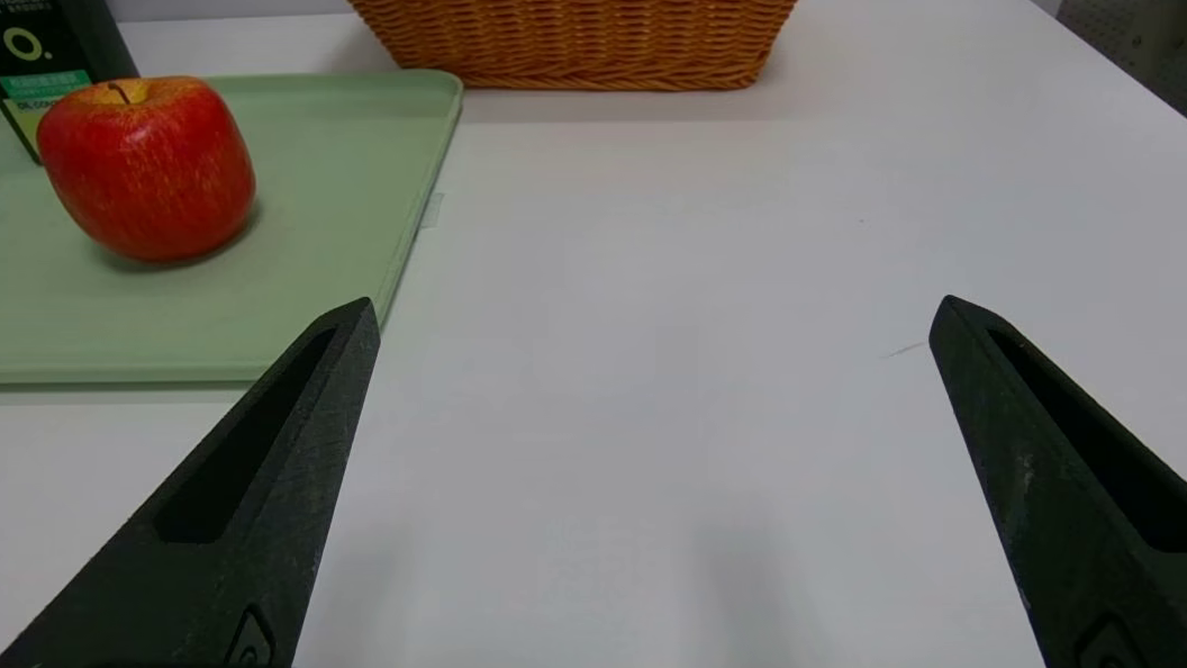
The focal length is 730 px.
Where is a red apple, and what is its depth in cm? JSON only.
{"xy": [141, 143], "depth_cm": 28.1}
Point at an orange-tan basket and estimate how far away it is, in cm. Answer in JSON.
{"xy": [510, 14], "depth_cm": 40.7}
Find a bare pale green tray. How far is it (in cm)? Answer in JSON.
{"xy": [6, 304], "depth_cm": 30.8}
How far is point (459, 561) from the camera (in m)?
0.210
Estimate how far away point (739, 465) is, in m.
0.231
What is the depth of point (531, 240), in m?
0.330
